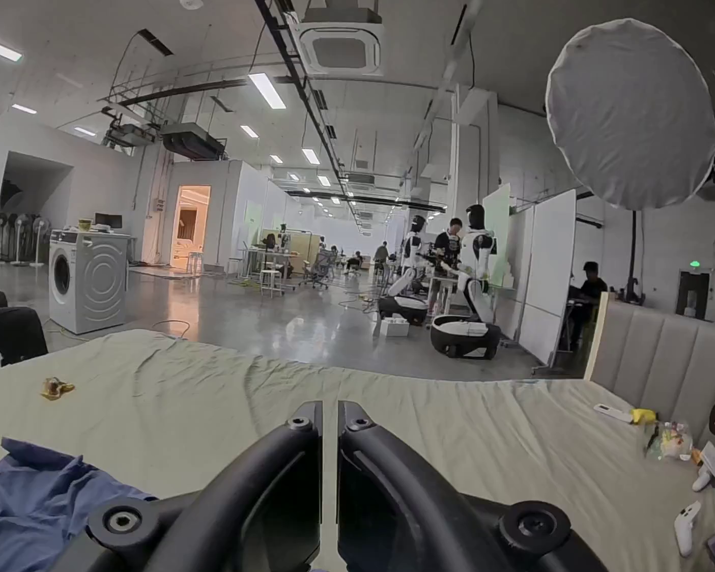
Question: The point at x=127, y=415 or the point at x=317, y=138, which one's closer?
Answer: the point at x=127, y=415

Question: The point at x=138, y=182 or the point at x=555, y=422, which one's closer?
Answer: the point at x=555, y=422

Question: The point at x=221, y=192 or the point at x=508, y=500, which one's closer?
Answer: the point at x=508, y=500

Question: How far from the camera would you say the point at x=497, y=154 is?
Answer: 18.3 feet

